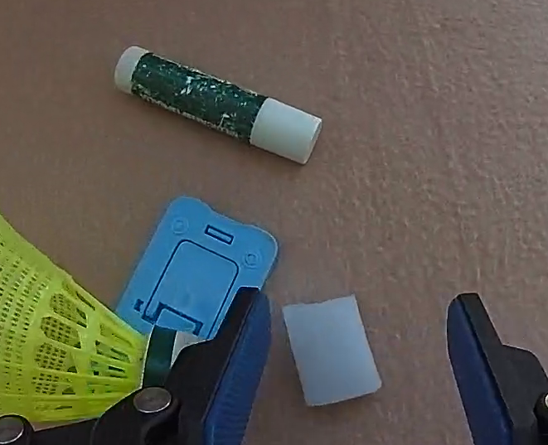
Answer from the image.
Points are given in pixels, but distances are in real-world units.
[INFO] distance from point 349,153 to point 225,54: 6.3 centimetres
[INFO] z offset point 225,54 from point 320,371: 4.1 centimetres
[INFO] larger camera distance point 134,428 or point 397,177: point 397,177
